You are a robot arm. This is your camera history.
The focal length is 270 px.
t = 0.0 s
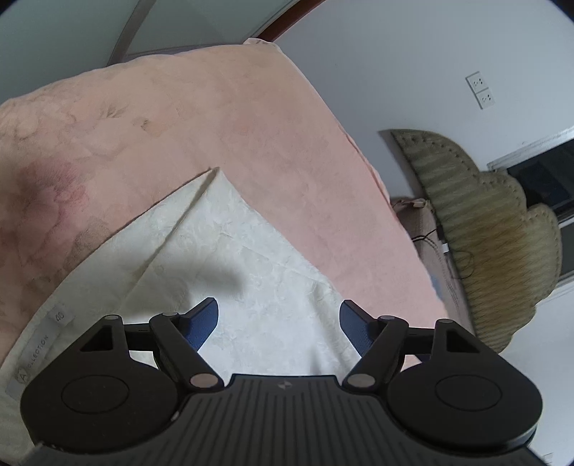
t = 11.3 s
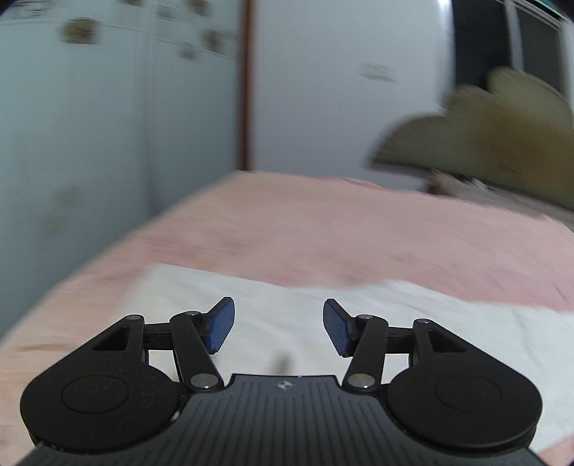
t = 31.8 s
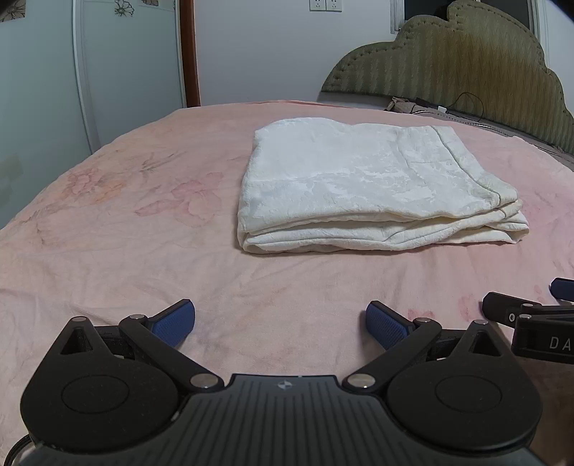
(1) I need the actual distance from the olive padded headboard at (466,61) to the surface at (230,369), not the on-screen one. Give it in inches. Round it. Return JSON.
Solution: {"result_in": 75}
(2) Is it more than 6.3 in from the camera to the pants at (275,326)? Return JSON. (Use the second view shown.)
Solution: {"result": true}
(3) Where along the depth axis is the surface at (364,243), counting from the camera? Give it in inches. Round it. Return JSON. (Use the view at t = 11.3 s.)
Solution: {"result_in": 18}
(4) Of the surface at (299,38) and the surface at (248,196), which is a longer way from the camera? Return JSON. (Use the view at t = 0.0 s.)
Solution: {"result": "surface at (299,38)"}
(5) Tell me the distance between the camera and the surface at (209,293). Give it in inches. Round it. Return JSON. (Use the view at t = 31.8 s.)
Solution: {"result_in": 6}
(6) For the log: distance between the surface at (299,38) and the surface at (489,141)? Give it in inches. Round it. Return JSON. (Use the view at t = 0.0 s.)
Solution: {"result_in": 45}
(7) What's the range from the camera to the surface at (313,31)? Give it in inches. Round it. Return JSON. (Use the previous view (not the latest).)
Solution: {"result_in": 50}
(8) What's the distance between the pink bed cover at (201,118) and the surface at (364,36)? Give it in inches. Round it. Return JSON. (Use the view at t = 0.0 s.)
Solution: {"result_in": 50}
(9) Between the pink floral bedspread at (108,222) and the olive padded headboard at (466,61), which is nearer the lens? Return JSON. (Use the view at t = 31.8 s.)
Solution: {"result": "pink floral bedspread"}
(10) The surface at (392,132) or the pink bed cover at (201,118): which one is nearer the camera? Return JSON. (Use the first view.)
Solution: {"result": "pink bed cover at (201,118)"}
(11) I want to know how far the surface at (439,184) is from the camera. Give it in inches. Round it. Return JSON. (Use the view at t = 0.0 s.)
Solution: {"result_in": 49}
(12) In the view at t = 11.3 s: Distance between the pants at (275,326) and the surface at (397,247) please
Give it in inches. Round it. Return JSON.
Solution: {"result_in": 11}
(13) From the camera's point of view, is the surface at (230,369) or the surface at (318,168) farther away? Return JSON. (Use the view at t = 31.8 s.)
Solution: {"result": "surface at (318,168)"}
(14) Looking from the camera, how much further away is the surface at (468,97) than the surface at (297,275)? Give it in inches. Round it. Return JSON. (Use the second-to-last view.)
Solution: {"result_in": 31}
